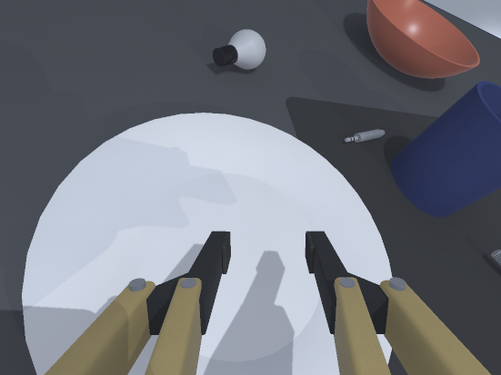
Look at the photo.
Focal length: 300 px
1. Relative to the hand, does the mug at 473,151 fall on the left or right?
To bring the tool in line with the mug at 473,151, nudge it right.
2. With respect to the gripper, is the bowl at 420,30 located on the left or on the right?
The bowl at 420,30 lies to the gripper's right.
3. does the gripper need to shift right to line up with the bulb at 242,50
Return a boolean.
false
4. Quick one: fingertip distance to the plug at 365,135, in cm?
The plug at 365,135 is located 15.6 cm from the end effector's fingertips.
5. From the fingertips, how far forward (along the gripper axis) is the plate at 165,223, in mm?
Along the tool axis, the plate at 165,223 sits beyond the tool tip by 18 mm.
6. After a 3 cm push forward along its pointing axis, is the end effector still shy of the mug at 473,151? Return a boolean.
true
